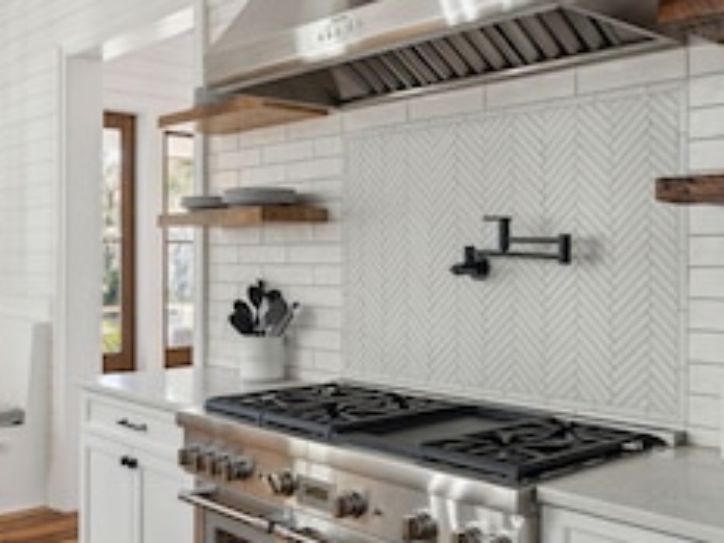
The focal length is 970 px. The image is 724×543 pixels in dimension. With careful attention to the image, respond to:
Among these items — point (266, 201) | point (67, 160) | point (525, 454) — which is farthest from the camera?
point (67, 160)

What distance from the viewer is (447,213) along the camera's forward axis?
2.96m

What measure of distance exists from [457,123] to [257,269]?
1.12 metres

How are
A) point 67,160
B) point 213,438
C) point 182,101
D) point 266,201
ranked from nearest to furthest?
point 213,438 < point 266,201 < point 67,160 < point 182,101

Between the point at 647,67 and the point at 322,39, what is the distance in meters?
0.82

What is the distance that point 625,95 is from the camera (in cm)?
250

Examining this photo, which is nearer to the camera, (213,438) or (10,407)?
(213,438)

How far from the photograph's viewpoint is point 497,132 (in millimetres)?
2803

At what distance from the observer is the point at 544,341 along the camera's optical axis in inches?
106

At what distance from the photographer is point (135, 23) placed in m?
4.35

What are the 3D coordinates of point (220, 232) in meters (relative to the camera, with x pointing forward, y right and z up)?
(3.85, -0.58, 0.16)

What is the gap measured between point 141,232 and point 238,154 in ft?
10.9

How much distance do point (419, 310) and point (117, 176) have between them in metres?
4.36

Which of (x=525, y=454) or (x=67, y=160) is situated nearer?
(x=525, y=454)

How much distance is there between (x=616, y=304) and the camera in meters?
2.53

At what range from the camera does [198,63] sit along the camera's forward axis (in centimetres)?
398

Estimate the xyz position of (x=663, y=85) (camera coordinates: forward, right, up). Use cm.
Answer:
(243, 73, 46)

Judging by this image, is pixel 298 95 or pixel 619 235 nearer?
pixel 619 235

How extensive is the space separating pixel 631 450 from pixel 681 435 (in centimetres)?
17

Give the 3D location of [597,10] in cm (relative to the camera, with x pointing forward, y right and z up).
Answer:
(214, 51, 57)

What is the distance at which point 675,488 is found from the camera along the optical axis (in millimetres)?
1973

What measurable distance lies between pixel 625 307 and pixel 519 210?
0.42 metres

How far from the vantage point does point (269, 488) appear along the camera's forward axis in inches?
101
